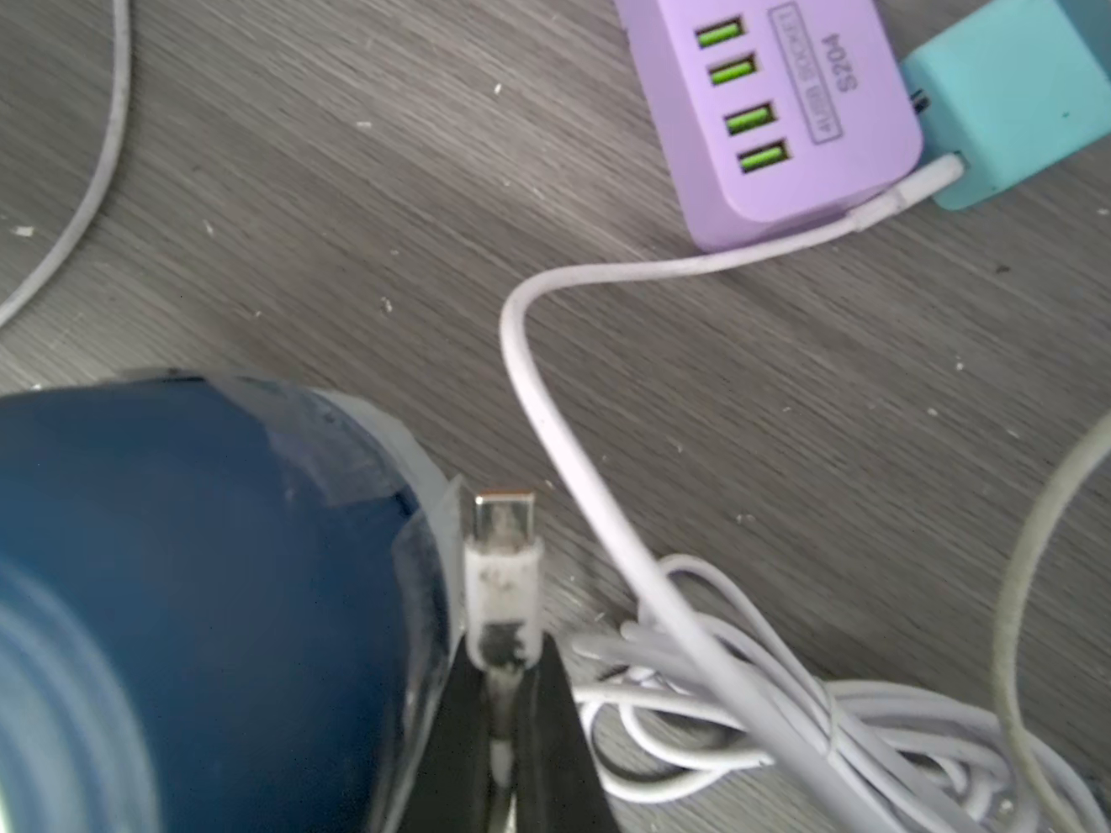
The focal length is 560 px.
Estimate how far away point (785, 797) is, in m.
0.150
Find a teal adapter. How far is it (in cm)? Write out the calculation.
Position in the image: (1041, 71)
Edge pixels: (979, 10), (1060, 159)
Apparent size = √((1060 − 979)² + (159 − 10)²) = 170 px
Physical size ≈ 3.9 cm
Depth = focal length × physical size / apparent size = 560 × 3.9 / 170 = 12.8 cm
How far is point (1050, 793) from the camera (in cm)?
13.1
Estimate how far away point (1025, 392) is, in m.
0.154
